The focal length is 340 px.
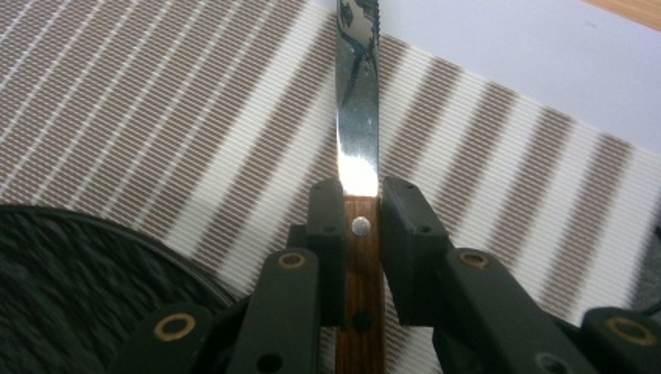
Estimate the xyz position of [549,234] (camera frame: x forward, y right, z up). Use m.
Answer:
(0.118, 0.077, -0.017)

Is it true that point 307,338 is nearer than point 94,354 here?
Yes

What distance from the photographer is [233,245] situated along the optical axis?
0.12m

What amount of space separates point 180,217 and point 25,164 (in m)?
0.06

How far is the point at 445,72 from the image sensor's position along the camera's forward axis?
13.0cm

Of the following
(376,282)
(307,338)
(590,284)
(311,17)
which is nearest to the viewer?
(307,338)

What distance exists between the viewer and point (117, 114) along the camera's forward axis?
0.418 ft

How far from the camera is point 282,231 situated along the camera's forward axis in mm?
119

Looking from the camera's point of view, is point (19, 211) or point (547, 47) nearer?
point (19, 211)

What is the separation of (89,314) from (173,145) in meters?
0.06

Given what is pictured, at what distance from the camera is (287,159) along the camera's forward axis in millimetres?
123

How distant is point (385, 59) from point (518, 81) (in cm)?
5.1

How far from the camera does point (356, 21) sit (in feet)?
0.34

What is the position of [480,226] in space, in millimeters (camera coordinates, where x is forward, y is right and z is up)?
(118, 53, -14)

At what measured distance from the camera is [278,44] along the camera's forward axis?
13.3 centimetres

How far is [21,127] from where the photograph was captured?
12.7cm

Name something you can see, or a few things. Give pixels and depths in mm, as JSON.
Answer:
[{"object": "knife", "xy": [359, 117], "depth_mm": 101}, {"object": "striped placemat", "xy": [158, 102], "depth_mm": 128}]

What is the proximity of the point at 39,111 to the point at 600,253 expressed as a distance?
212mm
